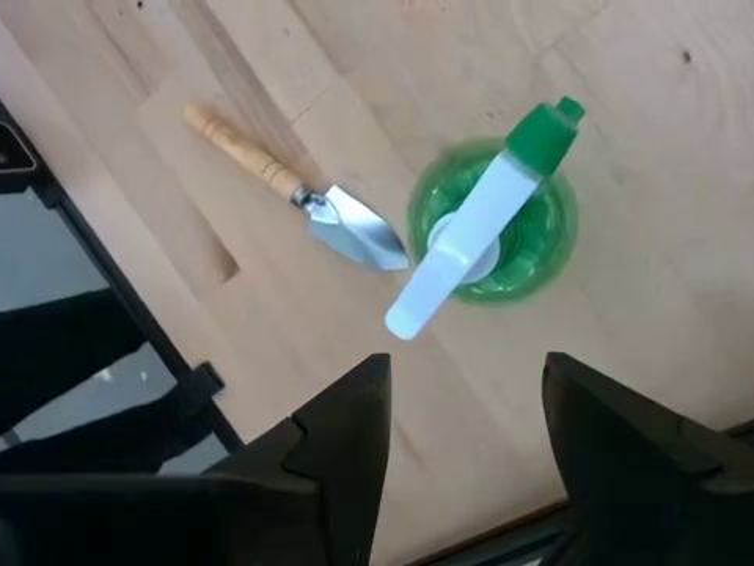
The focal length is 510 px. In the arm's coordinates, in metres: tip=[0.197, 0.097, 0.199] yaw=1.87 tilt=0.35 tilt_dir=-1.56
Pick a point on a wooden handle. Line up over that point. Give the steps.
Wooden handle: at (204, 120)
Spot straight below the gripper: (549, 232)
Offset right in the picture ≈ -0.224 m
Offset up in the picture ≈ 0.066 m
Picture right, in the arm's axes = (cos(yaw), sin(yaw)) = (cos(1.87), sin(1.87)) = (-0.295, 0.956)
Picture up, in the arm's axes = (-sin(yaw), cos(yaw)) = (-0.956, -0.295)
Move = offset right × picture right + offset up × picture up = -0.224 × (-0.295, 0.956) + 0.066 × (-0.956, -0.295) = (0.003, -0.234) m
Target = tip + move = (0.197, 0.097) + (0.003, -0.234) = (0.200, -0.137) m
Distance to move = √(0.003² + (-0.234)²) = 0.234 m
Lined up to begin with (within 0.02 m)? 0.234 ≥ 0.02, so no
